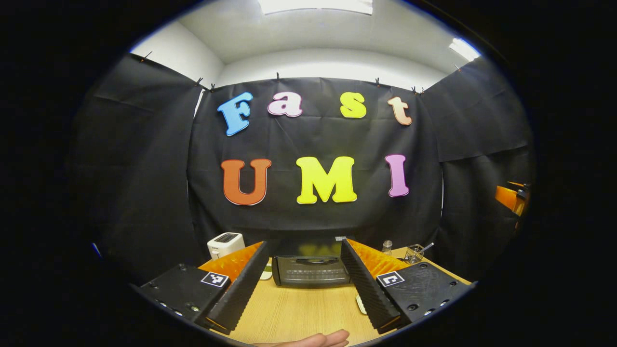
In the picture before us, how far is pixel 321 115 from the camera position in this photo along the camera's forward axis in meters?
0.89

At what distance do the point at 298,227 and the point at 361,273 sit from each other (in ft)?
2.44

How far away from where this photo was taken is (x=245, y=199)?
2.646ft

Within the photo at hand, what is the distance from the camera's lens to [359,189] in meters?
0.82

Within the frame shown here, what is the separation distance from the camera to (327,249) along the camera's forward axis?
1.594 ft

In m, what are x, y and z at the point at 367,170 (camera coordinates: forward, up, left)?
(0.828, 0.041, -0.347)

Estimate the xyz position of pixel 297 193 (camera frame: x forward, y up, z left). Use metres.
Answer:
(0.816, -0.105, 0.045)

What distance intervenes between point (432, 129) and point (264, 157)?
3.765ft

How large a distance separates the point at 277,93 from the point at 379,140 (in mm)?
746

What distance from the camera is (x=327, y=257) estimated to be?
41.5 centimetres

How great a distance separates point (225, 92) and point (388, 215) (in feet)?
4.79

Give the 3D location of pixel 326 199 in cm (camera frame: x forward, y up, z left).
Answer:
(81.1, -14.0, -10.9)

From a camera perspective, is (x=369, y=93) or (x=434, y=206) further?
(x=369, y=93)

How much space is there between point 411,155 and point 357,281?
0.97 m

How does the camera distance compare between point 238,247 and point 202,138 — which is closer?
point 238,247

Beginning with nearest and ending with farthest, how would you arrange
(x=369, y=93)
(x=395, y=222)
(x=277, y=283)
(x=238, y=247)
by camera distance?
(x=277, y=283) < (x=238, y=247) < (x=395, y=222) < (x=369, y=93)

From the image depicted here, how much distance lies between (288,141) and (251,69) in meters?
0.90

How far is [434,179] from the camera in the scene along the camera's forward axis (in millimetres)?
730

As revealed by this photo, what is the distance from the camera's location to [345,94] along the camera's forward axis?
90.2cm

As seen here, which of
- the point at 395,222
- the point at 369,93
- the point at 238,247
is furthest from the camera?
the point at 369,93

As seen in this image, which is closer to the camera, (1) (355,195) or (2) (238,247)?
(2) (238,247)

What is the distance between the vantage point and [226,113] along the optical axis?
0.86 meters

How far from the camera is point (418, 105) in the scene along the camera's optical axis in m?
0.81
